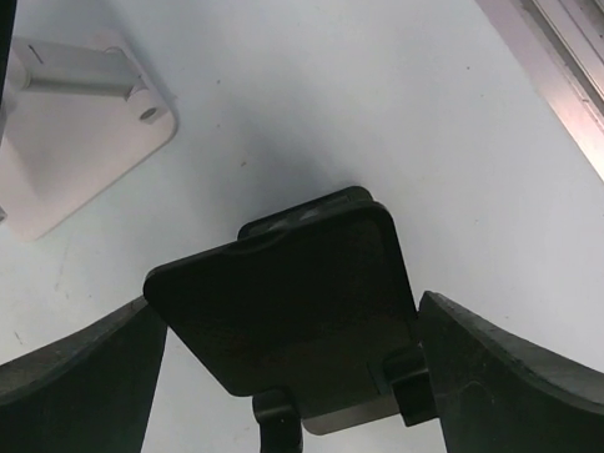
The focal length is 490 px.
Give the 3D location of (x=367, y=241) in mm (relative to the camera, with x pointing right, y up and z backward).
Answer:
(17, -4, -126)

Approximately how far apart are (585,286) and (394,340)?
0.13 metres

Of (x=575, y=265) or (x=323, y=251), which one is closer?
(x=323, y=251)

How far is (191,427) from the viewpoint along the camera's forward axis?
10.20 inches

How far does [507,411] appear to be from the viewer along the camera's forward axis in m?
0.09

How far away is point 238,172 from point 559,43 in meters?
0.17

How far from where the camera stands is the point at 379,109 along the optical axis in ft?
0.79

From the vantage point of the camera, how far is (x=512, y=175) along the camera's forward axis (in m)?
0.23

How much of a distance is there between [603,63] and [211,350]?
23.6 cm

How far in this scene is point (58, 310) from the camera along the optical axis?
0.26m

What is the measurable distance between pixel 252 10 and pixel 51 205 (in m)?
0.14

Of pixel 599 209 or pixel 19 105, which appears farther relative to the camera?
pixel 19 105

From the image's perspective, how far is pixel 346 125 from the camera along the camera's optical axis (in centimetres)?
24.3

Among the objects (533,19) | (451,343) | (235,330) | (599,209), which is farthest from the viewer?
(533,19)

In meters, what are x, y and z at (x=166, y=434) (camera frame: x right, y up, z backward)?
(-0.074, -0.114, -0.261)

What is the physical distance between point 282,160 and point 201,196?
4.6 cm

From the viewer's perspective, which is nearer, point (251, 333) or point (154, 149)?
point (251, 333)

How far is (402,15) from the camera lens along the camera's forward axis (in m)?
0.24

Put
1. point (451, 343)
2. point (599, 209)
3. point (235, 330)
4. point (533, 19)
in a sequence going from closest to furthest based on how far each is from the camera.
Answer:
point (451, 343) < point (235, 330) < point (599, 209) < point (533, 19)

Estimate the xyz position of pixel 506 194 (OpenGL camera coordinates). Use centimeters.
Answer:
(9.8, 1.5, -23.6)

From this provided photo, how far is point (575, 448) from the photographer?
66mm

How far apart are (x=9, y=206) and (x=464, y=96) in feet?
0.80

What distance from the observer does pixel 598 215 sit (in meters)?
0.23
